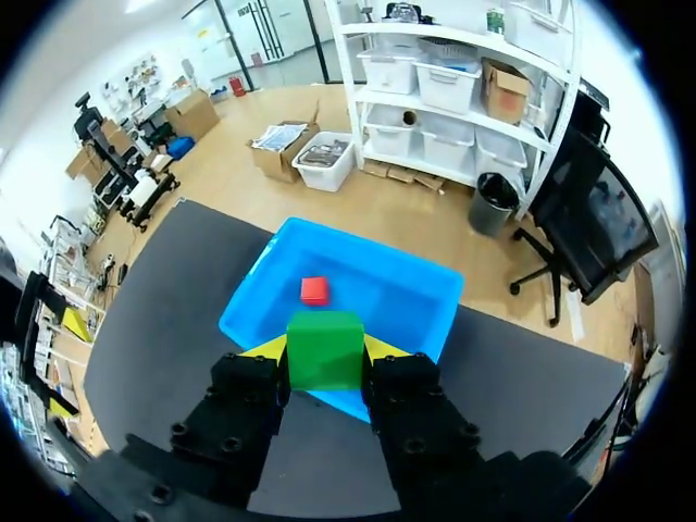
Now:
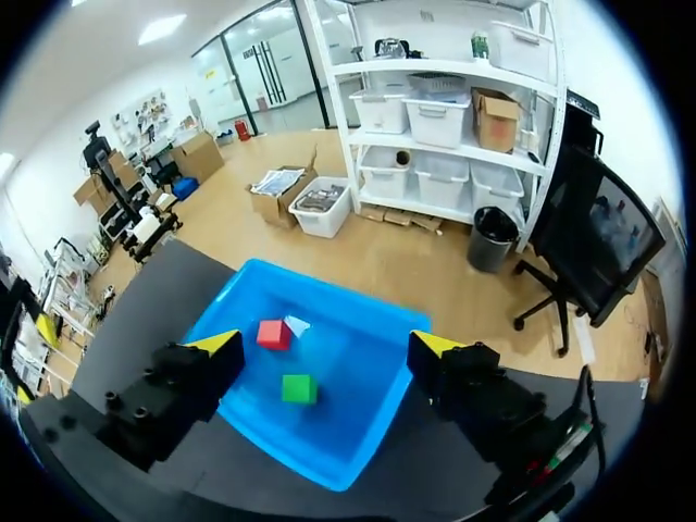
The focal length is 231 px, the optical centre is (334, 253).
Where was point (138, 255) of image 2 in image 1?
[136, 219]
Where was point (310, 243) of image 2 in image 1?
[313, 196]
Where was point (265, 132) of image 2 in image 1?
[262, 87]
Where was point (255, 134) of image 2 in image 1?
[250, 89]
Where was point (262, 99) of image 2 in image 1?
[257, 54]
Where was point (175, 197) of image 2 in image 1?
[171, 157]
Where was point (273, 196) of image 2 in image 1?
[275, 151]
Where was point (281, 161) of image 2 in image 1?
[280, 116]
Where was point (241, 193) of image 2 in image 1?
[241, 148]
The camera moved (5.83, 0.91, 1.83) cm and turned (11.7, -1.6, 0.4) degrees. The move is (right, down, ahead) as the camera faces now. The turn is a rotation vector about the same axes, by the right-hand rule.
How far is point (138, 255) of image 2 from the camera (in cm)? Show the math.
In image 1: (136, 219)
Lens distortion: too large to triangulate
Depth by eye: about 156.1 cm
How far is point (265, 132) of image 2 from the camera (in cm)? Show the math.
In image 1: (262, 87)
Lens distortion: too large to triangulate
Depth by eye: about 341.8 cm
